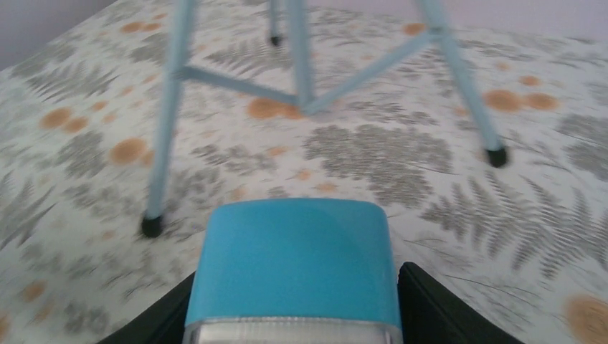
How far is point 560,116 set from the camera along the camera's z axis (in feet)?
1.083

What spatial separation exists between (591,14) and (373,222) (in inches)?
20.44

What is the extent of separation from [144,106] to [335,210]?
0.424 m

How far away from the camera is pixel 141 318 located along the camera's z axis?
6.3 centimetres

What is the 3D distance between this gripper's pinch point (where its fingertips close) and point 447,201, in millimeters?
227

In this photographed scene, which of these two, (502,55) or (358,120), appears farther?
(502,55)

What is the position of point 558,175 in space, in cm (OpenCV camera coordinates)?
(23.8, 0.1, 28.6)

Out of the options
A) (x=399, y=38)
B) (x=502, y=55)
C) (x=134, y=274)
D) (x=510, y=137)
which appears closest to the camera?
(x=134, y=274)

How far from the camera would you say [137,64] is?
47.6cm

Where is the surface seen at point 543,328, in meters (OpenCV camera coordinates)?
(0.167, 0.108, 0.214)

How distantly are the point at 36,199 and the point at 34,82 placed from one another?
10.13 inches

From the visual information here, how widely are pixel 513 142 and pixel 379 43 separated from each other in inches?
9.18

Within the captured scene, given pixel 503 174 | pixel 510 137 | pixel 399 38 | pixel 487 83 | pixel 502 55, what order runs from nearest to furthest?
1. pixel 503 174
2. pixel 510 137
3. pixel 487 83
4. pixel 502 55
5. pixel 399 38

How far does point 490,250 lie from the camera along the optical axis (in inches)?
9.88

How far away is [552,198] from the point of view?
273 millimetres

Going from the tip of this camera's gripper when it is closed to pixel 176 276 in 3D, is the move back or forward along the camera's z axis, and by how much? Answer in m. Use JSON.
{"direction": "forward", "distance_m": 0.169}

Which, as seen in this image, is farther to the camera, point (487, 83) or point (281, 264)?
point (487, 83)

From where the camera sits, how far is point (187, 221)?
0.296 meters

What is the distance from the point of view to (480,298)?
23.0 centimetres

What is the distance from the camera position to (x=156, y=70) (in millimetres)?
462

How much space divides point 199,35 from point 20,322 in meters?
0.445

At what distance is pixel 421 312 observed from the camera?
76 mm

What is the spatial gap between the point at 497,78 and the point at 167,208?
1.349ft

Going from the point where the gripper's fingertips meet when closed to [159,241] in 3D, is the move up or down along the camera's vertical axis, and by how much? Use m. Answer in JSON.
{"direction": "down", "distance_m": 0.028}

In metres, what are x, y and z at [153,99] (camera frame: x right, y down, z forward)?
(-0.207, -0.102, 0.418)

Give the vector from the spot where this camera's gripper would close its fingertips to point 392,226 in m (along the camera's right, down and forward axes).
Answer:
(0.075, 0.012, 0.177)

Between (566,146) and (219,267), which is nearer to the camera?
(219,267)
